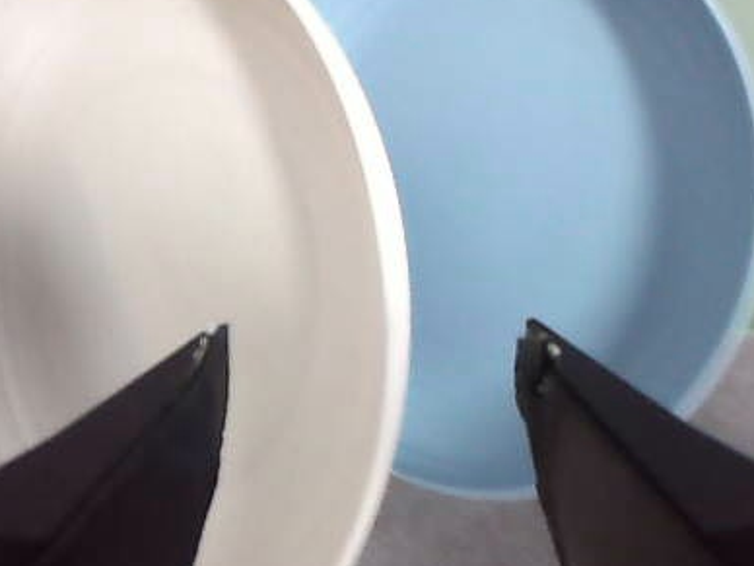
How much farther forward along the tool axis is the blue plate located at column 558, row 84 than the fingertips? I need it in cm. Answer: 17.9 cm
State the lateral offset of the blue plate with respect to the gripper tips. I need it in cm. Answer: 6.2 cm to the right
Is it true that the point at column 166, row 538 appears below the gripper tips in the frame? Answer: yes
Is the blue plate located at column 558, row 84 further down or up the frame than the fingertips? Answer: up
